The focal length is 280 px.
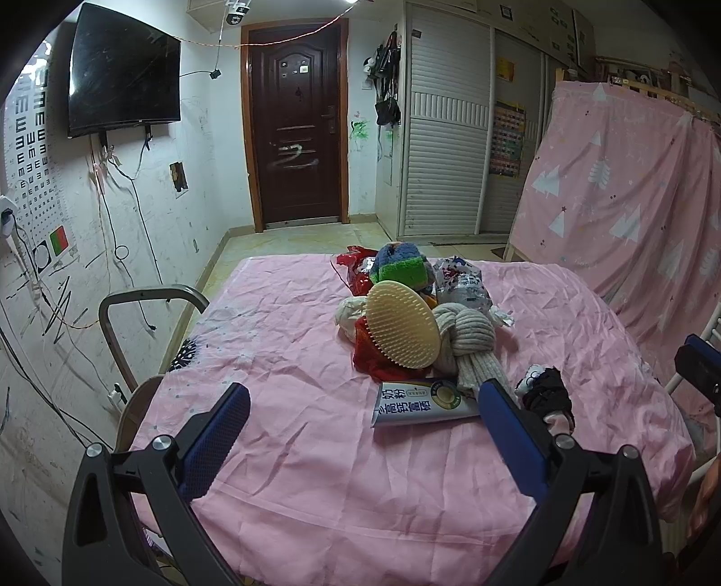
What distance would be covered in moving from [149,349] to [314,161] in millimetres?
2038

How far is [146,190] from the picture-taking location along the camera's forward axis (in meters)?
0.949

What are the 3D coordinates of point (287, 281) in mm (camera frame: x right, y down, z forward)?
(-98, -33, 351)

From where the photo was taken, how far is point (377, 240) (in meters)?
2.276

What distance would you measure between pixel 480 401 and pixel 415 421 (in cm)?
8.6

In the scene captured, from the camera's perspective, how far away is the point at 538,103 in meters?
1.577

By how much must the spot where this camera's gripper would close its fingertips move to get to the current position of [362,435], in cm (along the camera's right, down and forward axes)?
(0.0, 5.9, 5.6)

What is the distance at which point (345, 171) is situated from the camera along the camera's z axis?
229.1cm

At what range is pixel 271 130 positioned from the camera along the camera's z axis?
1.972m

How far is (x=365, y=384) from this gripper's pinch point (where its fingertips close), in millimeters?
100

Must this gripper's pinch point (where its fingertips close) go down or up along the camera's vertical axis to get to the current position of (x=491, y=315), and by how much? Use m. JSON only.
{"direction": "up", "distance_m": 0.026}

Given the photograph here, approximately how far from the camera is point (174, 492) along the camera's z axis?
1.75 inches

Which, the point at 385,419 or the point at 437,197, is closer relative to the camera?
the point at 385,419

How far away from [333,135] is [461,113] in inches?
44.17

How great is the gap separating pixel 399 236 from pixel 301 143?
121.8 cm

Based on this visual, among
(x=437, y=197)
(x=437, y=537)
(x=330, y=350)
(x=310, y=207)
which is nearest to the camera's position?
(x=437, y=537)

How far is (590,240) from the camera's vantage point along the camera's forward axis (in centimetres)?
108.3

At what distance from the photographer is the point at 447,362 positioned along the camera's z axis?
0.678 ft

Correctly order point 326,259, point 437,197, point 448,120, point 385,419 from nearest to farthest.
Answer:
point 385,419
point 326,259
point 448,120
point 437,197

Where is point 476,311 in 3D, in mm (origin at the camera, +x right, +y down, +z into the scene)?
(93, 4, 212)

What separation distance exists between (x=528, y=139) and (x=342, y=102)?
1.675 m

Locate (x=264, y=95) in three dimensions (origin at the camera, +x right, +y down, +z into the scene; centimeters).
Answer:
(-84.1, -181.6, 175.2)

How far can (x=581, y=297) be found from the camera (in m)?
0.323

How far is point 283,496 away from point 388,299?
167 mm

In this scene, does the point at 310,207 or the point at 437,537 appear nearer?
the point at 437,537

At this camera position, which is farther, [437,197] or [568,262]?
[437,197]

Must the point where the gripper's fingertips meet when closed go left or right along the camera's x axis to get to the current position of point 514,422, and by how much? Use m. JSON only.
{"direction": "right", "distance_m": 0.053}
